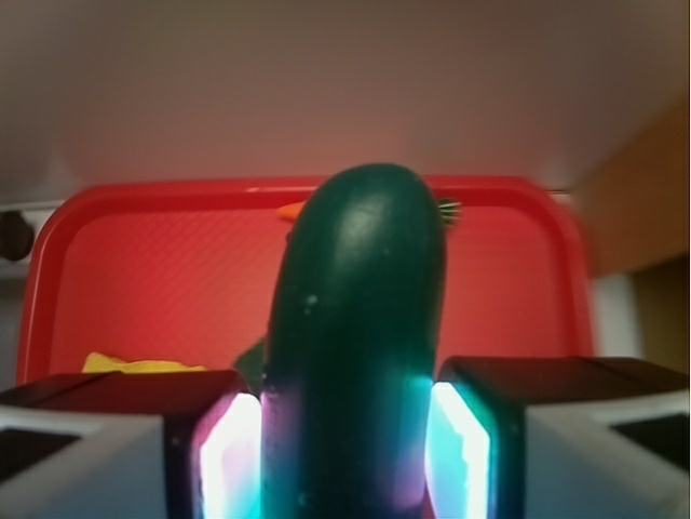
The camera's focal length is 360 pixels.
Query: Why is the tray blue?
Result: It's actually red, not blue.
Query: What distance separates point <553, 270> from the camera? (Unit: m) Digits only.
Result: 0.269
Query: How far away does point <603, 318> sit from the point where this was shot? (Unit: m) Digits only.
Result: 0.261
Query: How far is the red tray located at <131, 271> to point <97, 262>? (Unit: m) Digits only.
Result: 0.032
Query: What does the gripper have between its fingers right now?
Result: A dark green, rounded, elongated object.
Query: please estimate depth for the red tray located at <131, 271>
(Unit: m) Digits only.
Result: 0.281
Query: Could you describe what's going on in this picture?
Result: A gripper with glowing, colorful fingertips holds a long dark green object up close to the camera, above a red tray. Partly hidden behind it on the tray are something orange with a green end, something yellow and another green item. A plain pale surface lies beyond the tray, with a brown, wood-like surface off to the right.
